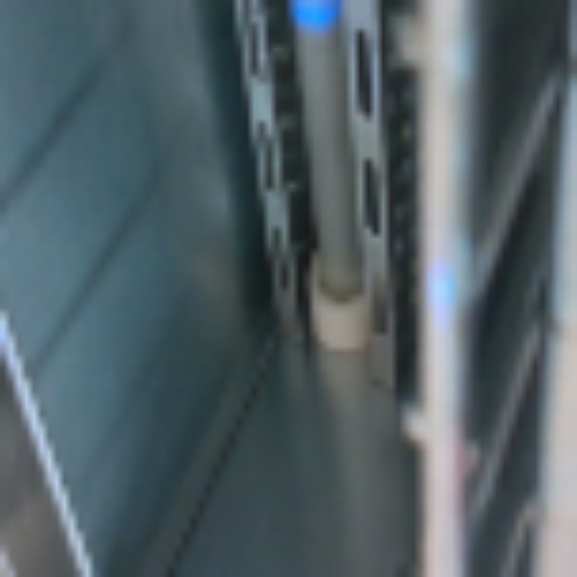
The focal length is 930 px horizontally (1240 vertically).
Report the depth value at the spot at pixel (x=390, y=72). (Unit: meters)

0.186

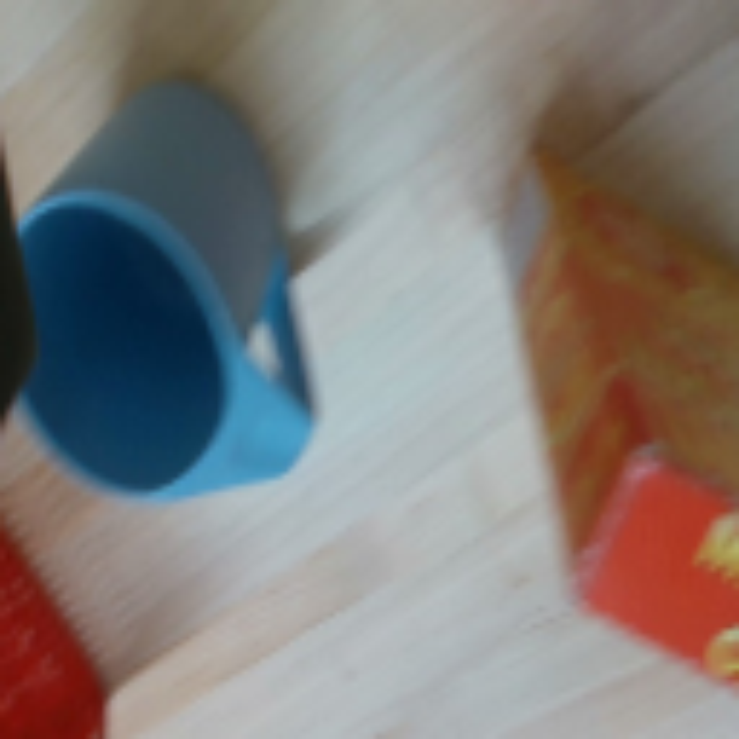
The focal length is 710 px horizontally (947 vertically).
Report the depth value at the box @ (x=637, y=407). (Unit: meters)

0.177

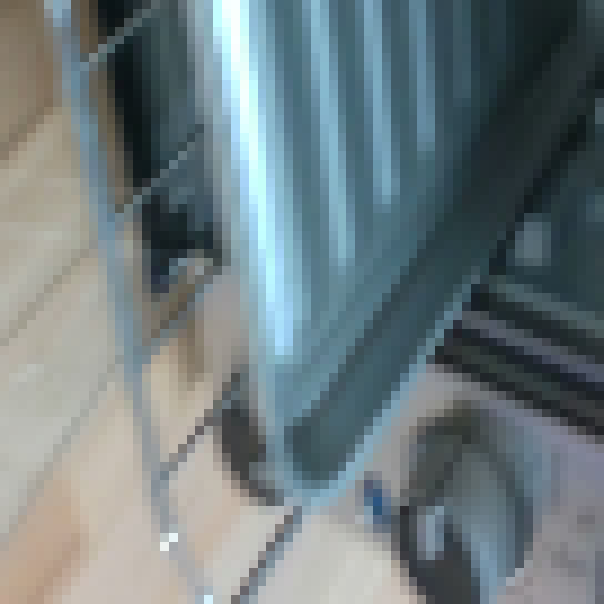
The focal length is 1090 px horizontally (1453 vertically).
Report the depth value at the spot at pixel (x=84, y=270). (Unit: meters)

0.345

